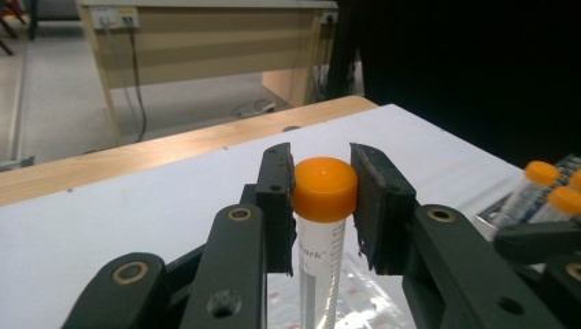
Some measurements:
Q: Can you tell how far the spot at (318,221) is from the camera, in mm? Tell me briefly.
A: The distance between the lens and the spot at (318,221) is 86 millimetres.
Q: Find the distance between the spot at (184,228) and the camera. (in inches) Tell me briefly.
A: From where the picture was taken, the spot at (184,228) is about 12.6 inches away.
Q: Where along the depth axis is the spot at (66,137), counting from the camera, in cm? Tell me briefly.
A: Relative to the camera, the spot at (66,137) sits at a depth of 163.5 centimetres.
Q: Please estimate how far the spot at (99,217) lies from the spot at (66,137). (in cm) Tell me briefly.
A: Straight-line distance, the spot at (99,217) to the spot at (66,137): 168.5 centimetres.
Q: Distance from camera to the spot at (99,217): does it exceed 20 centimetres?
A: yes
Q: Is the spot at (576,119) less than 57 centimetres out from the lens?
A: no
